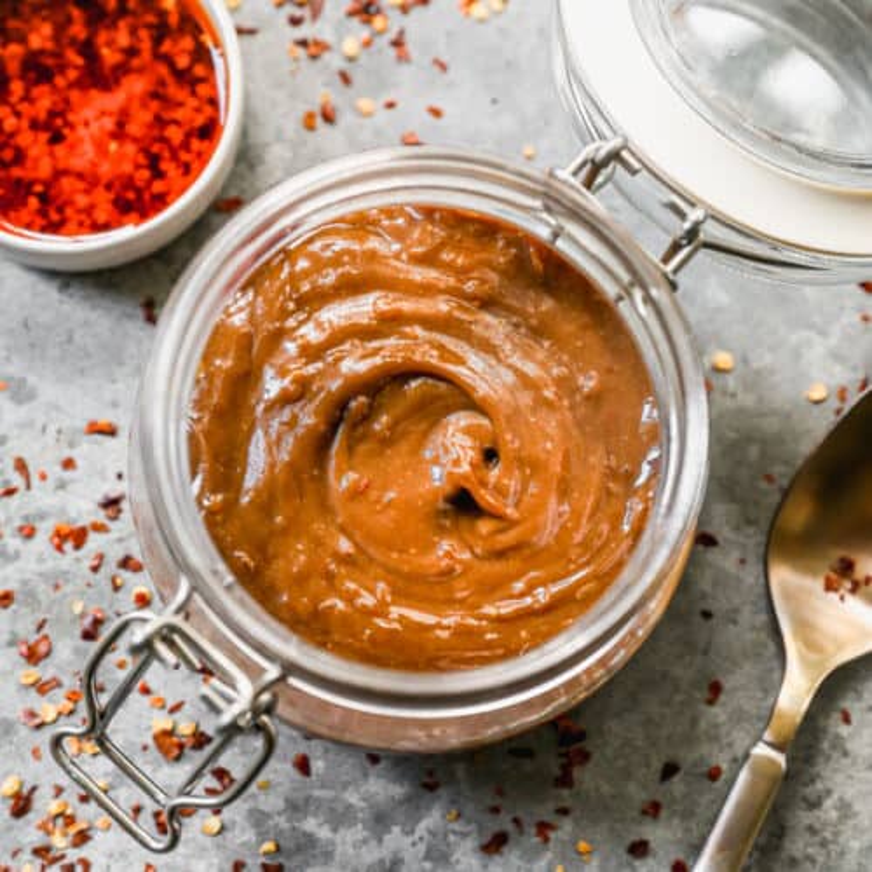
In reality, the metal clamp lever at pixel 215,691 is 3.2 centimeters wide.
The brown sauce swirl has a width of 7.7 centimeters.
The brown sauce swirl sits 33.7 centimeters from the camera.
